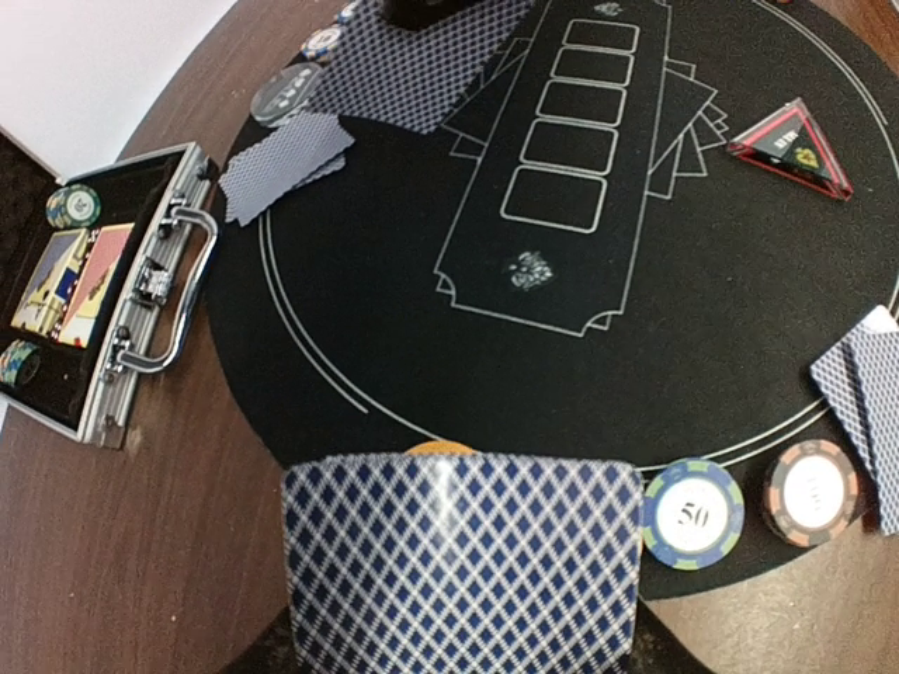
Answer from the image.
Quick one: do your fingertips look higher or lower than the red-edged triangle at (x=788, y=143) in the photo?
lower
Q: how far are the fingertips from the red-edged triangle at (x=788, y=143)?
25.2 centimetres
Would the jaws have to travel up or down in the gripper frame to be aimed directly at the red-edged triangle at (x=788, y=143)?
up
